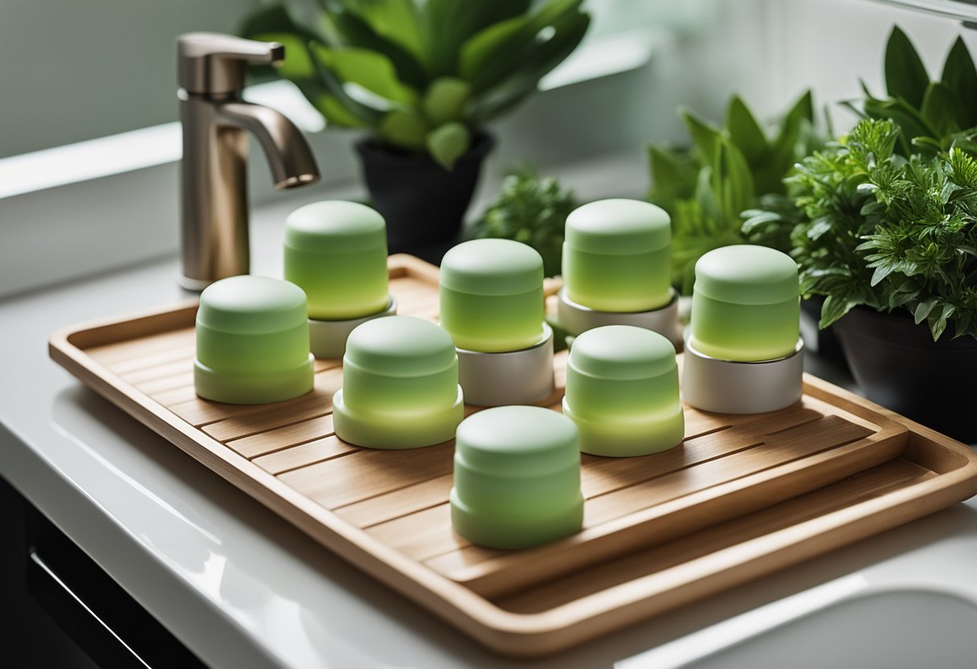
Prompt: For this image, determine the depth of the leafy houseplant @ (x=726, y=179). (Unit: metres) Roughly is fine.
Response: 1.3

Prompt: I'd like to know the distance between the broad green leaf @ (x=530, y=68) and the leafy houseplant @ (x=726, y=179). (Unit: metres) Roughly is fine.
Response: 0.2

Prompt: I'm wondering whether the frosted green container @ (x=516, y=478) is less wide than 0.03 meters. Answer yes or no.
Response: no

Prompt: Would you say the leafy houseplant @ (x=726, y=179) is wider than 0.063 meters? Answer yes or no.
Response: yes

